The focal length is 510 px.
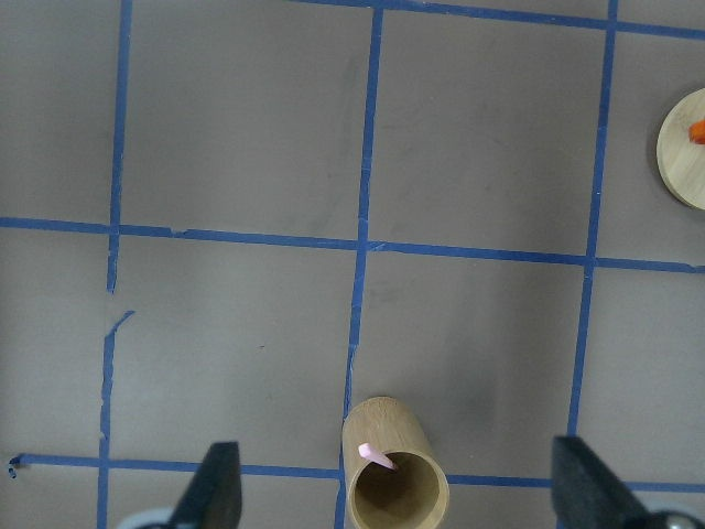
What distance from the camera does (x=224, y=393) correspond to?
52.1 cm

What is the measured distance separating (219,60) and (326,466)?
42.2 centimetres

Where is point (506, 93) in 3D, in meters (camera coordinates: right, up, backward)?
(0.151, 0.171, -0.512)

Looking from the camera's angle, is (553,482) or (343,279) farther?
(343,279)

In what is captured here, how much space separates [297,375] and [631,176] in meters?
0.40

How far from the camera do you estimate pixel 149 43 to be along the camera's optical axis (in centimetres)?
49.5

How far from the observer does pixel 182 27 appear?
49.5 centimetres

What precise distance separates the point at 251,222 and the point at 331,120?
5.02 inches

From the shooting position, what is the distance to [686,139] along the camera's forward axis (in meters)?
0.51

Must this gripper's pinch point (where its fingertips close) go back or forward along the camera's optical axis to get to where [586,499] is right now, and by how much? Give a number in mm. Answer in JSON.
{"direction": "back", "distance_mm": 36}

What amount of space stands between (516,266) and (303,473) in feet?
1.00

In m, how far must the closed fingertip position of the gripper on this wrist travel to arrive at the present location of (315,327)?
0.36

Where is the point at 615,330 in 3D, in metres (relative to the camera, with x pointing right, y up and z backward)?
(0.271, -0.068, -0.534)

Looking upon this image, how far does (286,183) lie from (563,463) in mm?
414

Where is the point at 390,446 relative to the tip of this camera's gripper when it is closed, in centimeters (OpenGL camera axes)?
(1.7, -8.7, -24.7)

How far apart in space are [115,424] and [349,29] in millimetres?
460

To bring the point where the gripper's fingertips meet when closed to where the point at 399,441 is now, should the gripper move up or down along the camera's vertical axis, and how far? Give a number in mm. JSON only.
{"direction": "down", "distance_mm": 86}

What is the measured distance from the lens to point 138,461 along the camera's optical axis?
522mm

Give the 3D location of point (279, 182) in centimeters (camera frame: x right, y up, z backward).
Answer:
(-7.5, 8.2, -50.9)

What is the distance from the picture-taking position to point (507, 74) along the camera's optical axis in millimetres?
511

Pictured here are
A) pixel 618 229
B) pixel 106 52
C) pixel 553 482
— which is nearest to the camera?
pixel 553 482

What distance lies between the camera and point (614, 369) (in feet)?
1.76

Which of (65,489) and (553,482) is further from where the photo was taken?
(65,489)

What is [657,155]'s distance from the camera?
51.7 centimetres

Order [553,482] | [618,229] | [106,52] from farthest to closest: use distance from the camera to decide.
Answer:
[618,229] → [106,52] → [553,482]

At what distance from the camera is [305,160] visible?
1.669ft
